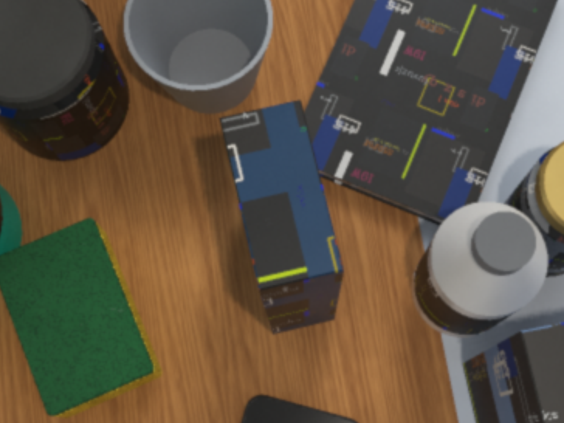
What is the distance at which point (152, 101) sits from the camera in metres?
0.634

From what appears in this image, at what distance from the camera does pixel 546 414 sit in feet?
1.356

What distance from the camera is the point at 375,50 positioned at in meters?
0.622

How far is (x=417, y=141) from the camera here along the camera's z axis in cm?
60.6

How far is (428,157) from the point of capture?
0.603 metres

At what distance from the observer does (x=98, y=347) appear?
55.7 cm

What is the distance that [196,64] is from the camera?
63.5cm

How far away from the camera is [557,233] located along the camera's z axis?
19.96 inches
